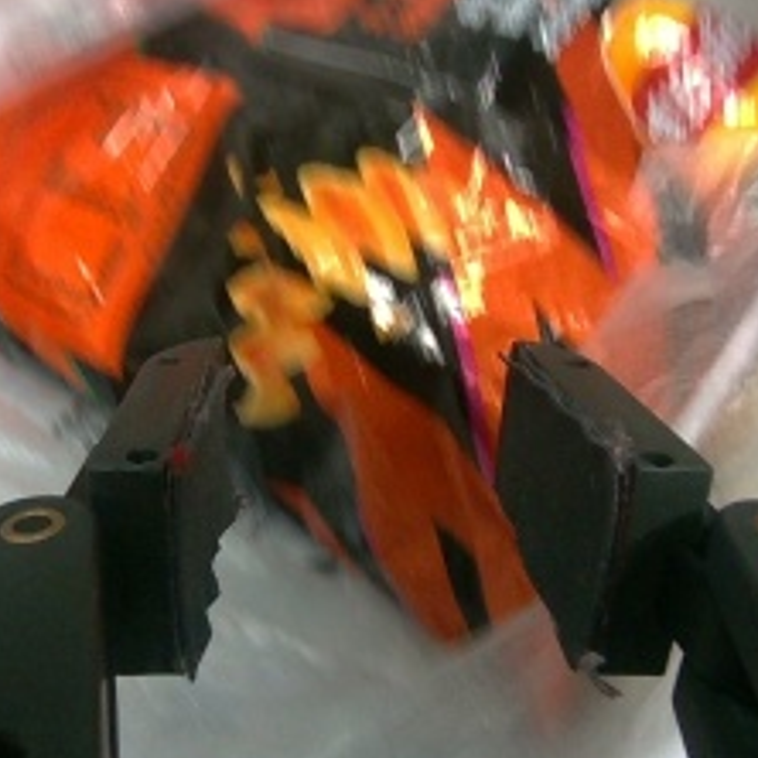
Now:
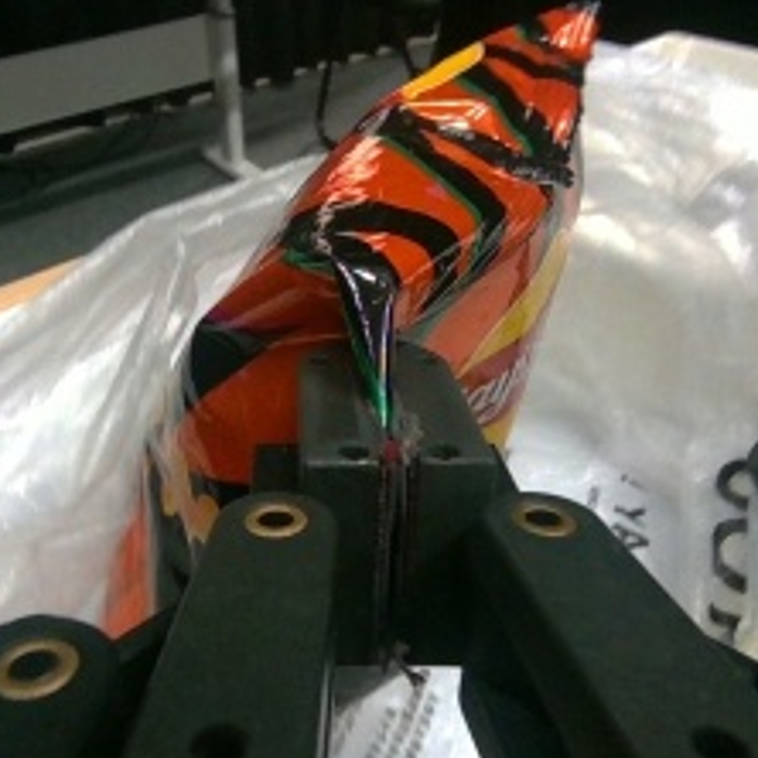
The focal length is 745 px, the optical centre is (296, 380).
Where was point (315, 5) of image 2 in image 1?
out of view
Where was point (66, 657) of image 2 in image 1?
on the gripper
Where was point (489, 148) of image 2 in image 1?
moved
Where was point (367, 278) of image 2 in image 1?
moved
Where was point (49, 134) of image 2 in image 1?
out of view
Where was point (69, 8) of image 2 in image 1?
out of view
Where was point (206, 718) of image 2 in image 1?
on the gripper
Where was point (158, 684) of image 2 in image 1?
on the gripper
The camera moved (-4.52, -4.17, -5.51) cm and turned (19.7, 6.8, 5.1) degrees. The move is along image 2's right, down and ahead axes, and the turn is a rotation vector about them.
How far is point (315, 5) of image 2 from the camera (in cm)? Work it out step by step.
Match in image 1: out of view, so can't triangulate
Depth by eye ≈ 240.1 cm
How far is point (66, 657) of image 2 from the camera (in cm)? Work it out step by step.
Match in image 1: it moves with the camera, so can't triangulate
Depth by eye ≈ 5.8 cm
